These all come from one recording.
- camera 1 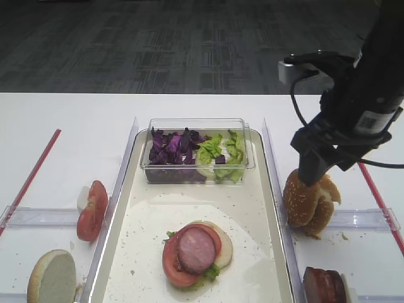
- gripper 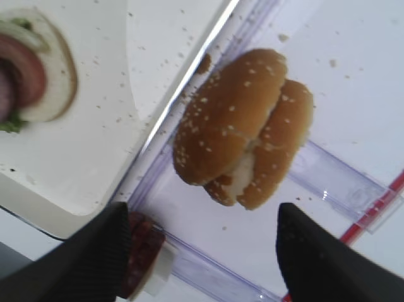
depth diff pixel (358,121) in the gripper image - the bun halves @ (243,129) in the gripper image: 9 centimeters.
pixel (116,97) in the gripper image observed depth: 24 centimeters.
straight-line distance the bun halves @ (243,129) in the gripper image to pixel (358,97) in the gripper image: 13 centimeters.
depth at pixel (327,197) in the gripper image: 25 centimeters.
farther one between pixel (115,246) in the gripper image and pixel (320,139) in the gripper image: Pixel (320,139) in the gripper image.
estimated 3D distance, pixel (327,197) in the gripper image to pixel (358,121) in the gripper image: 6 centimeters.
